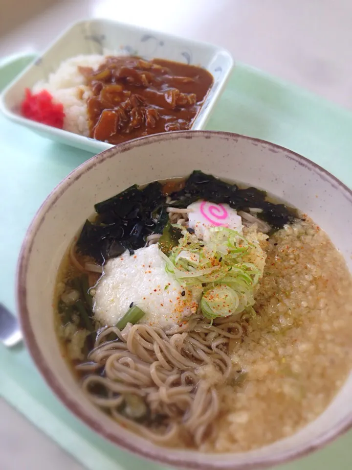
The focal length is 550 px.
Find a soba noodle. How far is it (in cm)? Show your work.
Position in the image: (165, 373)
Edge pixels: (80, 370), (237, 371)
Size in the image = sqrt((237 - 80)^2 + (371 - 370)^2) = 157 px
True size ≈ 8.1 cm
Depth = focal length * true size / size in the image = 550 * 8.1 / 157 = 28.4 cm
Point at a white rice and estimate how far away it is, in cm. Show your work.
Position in the image: (71, 90)
Edge pixels: (70, 131), (73, 58)
Size in the image = sqrt((73 - 70)^2 + (131 - 58)^2) = 73 px
True size ≈ 5.6 cm
Depth = focal length * true size / size in the image = 550 * 5.6 / 73 = 42.2 cm
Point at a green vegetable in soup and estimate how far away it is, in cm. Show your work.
Position in the image: (130, 317)
Edge pixels: (117, 327), (142, 310)
Size in the image = sqrt((142 - 117)^2 + (327 - 310)^2) = 30 px
True size ≈ 1.6 cm
Depth = focal length * true size / size in the image = 550 * 1.6 / 30 = 29.3 cm
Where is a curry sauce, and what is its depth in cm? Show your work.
Position in the image: (143, 97)
Edge pixels: (87, 105), (211, 85)
Size in the image = sqrt((211 - 87)^2 + (105 - 85)^2) = 126 px
True size ≈ 9.5 cm
Depth = focal length * true size / size in the image = 550 * 9.5 / 126 = 41.5 cm
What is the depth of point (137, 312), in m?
0.297
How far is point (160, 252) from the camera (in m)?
0.317
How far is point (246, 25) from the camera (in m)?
0.555
